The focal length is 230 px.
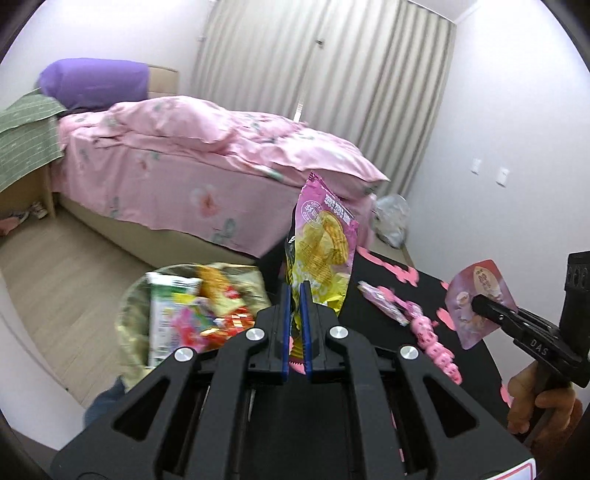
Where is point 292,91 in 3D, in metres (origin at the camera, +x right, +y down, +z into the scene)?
(-0.001, -1.512, 2.039)

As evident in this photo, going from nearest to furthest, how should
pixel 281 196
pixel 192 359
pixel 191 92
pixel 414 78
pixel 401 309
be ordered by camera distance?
pixel 192 359 < pixel 401 309 < pixel 281 196 < pixel 414 78 < pixel 191 92

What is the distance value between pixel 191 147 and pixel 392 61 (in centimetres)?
228.3

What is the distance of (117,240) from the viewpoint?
864mm

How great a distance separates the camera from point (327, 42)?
1699 mm

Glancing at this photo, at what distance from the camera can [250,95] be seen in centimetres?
212.7

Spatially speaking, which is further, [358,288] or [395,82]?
[395,82]

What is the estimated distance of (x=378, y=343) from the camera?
0.304 metres

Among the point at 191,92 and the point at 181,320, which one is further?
the point at 191,92

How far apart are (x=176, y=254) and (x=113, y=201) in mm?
416

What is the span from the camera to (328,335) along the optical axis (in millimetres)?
75

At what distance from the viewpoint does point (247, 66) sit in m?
1.967

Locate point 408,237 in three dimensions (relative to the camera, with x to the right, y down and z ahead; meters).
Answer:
(1.072, 0.015, 1.910)

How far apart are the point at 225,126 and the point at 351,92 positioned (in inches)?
75.89

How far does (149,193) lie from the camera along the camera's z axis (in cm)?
70.2

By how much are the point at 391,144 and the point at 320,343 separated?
96.13 inches

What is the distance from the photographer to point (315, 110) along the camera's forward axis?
208.4cm

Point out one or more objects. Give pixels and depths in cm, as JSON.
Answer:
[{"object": "yellow snack bag", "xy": [322, 251], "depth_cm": 14.3}]
